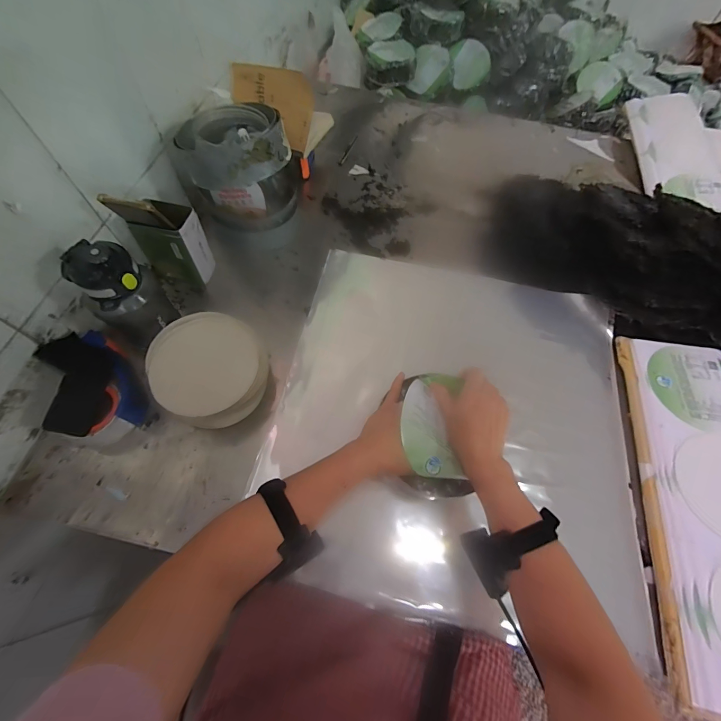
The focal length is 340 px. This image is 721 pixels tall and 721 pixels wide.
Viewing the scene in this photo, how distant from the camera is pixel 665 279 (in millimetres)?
553

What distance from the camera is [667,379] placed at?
55.1 cm

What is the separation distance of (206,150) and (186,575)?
579 millimetres

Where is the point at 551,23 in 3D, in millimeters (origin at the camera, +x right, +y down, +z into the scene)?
(707, -1246, 1243)

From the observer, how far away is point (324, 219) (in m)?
0.735

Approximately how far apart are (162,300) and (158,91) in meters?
0.366

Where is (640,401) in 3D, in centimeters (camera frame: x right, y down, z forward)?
(45.2, 6.6, 54.4)

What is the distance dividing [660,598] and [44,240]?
3.058ft

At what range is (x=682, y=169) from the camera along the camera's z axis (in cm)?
76.3

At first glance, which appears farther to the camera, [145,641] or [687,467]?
[687,467]

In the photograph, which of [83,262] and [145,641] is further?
[83,262]

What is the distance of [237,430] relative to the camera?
20.33 inches

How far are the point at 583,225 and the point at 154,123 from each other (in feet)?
2.553

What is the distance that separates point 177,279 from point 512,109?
1.291 metres

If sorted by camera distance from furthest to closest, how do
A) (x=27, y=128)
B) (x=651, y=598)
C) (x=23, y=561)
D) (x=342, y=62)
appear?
(x=342, y=62)
(x=23, y=561)
(x=651, y=598)
(x=27, y=128)

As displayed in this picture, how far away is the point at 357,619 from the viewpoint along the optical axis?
45.0cm

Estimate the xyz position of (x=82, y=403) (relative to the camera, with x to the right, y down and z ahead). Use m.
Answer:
(-0.378, 0.059, 0.457)

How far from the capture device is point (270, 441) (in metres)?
0.493

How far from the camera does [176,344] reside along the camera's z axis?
47.7 centimetres

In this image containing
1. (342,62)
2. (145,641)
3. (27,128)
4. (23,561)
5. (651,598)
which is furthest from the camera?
(342,62)

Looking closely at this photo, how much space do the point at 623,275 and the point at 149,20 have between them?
0.879 metres

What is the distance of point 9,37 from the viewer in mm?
369

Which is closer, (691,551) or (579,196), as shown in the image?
(691,551)
